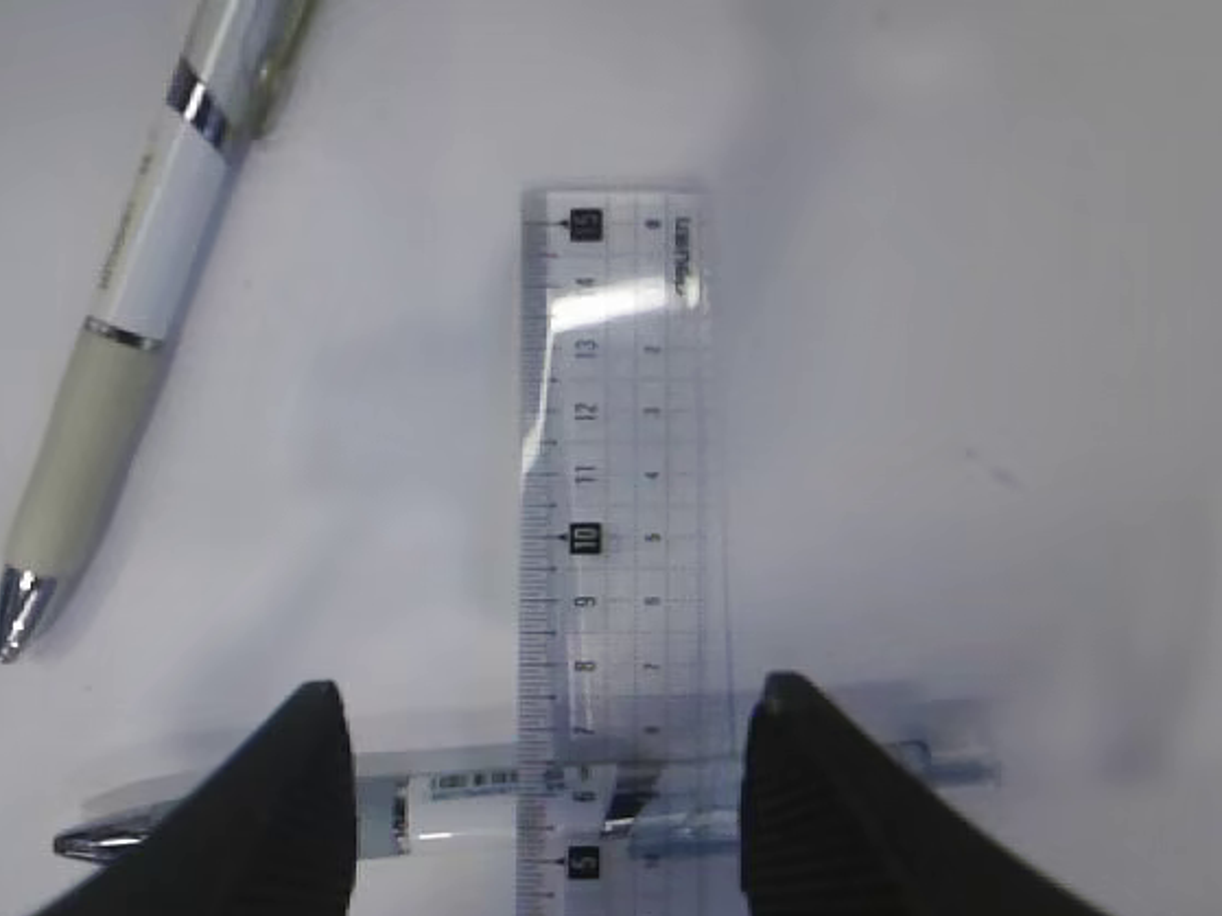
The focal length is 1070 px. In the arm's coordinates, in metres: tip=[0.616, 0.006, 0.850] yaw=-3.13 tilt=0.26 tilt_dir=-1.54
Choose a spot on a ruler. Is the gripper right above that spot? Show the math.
Ruler: pixel (626, 711)
Going straight down, the gripper lands at: (535, 585)
Offset right in the picture ≈ 0.015 m
Offset up in the picture ≈ -0.019 m
Picture right, in the arm's axes = (cos(yaw), sin(yaw)) = (cos(-3.13), sin(-3.13)) = (-1.000, -0.012)
Picture up, in the arm's axes = (-sin(yaw), cos(yaw)) = (0.012, -1.000)
Move = offset right × picture right + offset up × picture up = 0.015 × (-1.000, -0.012) + (-0.019) × (0.012, -1.000) = (-0.015, 0.019) m
Goal = tip + move = (0.616, 0.006) + (-0.015, 0.019) = (0.601, 0.025) m
Length of the move = √((-0.015)² + 0.019²) = 0.024 m
Lined up (within 0.02 m)? 0.024 ≥ 0.02, so no
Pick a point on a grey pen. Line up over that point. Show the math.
Grey pen: pixel (228, 86)
Going straight down, the gripper lands at: (535, 585)
Offset right in the picture ≈ -0.045 m
Offset up in the picture ≈ 0.077 m
Picture right, in the arm's axes = (cos(yaw), sin(yaw)) = (cos(-3.13), sin(-3.13)) = (-1.000, -0.012)
Picture up, in the arm's axes = (-sin(yaw), cos(yaw)) = (0.012, -1.000)
Move = offset right × picture right + offset up × picture up = -0.045 × (-1.000, -0.012) + 0.077 × (0.012, -1.000) = (0.046, -0.076) m
Goal = tip + move = (0.616, 0.006) + (0.046, -0.076) = (0.662, -0.070) m
Length of the move = √(0.046² + (-0.076)²) = 0.089 m
Lined up before moving (within 0.02 m)? 0.089 ≥ 0.02, so no
